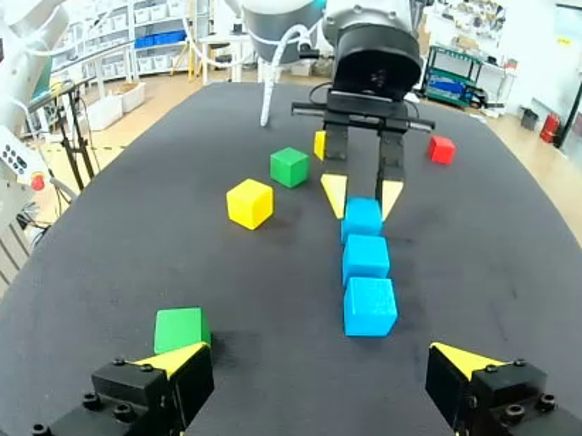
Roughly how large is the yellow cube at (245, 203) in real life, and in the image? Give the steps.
True span ≈ 4.1 cm
Edge pixels: (227, 203), (272, 203)
Span in the image = 272 − 227 = 45 px
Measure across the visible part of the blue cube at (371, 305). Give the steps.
True span ≈ 4.0 cm
Edge pixels: (371, 278), (371, 336)
Span in the image = 336 − 278 = 58 px
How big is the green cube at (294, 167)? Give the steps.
True span ≈ 4.1 cm
Edge pixels: (271, 167), (309, 167)
Span in the image = 309 − 271 = 38 px
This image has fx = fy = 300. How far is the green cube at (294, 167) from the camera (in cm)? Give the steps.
Distance from the camera = focal length × true span ÷ span in the image = 300 × 4.1 ÷ 38 = 32.4 cm
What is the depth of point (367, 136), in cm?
44.4
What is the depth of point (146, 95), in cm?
280.2
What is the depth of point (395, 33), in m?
0.18
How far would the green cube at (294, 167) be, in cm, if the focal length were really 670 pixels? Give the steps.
Distance from the camera = focal length × true span ÷ span in the image = 670 × 4.1 ÷ 38 = 72.3 cm
